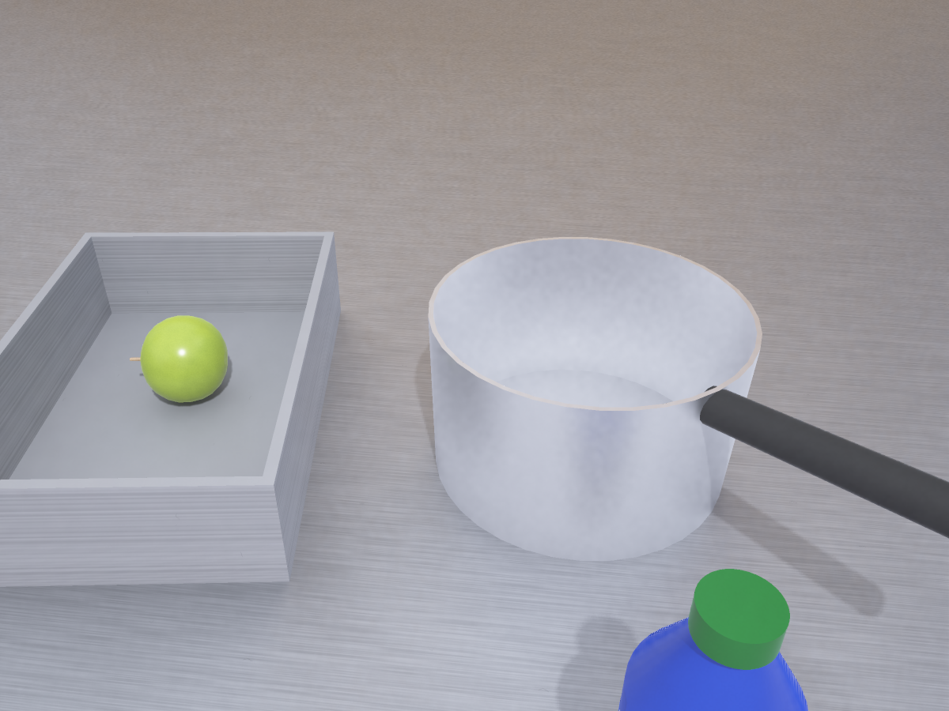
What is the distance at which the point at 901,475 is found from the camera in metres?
0.366

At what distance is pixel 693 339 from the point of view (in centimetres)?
58.4

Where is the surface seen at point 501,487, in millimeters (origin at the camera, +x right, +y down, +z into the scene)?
(16, 76, 485)

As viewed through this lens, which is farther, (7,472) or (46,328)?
(46,328)

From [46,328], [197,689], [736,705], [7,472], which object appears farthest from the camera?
[46,328]

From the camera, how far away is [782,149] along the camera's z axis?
41.98 inches

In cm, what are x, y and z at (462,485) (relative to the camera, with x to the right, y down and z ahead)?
(-0.8, 8.0, 51.5)

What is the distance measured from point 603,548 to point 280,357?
0.307m

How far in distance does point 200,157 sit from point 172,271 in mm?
376

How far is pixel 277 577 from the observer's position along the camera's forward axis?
479mm

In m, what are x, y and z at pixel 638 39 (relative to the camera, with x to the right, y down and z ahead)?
(0.296, -0.571, 1.518)

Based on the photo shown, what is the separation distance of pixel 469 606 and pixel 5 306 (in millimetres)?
513

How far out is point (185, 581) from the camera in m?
0.479

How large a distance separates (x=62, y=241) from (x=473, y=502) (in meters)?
0.555

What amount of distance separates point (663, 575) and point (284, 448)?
230mm

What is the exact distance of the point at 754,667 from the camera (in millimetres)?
266

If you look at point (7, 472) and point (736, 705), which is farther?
point (7, 472)

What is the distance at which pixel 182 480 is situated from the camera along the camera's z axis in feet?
1.448

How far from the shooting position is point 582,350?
642 millimetres

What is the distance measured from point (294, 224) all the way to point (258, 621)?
0.502m

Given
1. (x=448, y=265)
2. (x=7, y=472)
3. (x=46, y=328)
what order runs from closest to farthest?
(x=7, y=472) → (x=46, y=328) → (x=448, y=265)

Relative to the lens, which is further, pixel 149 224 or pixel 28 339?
pixel 149 224

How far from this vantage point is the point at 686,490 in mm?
483
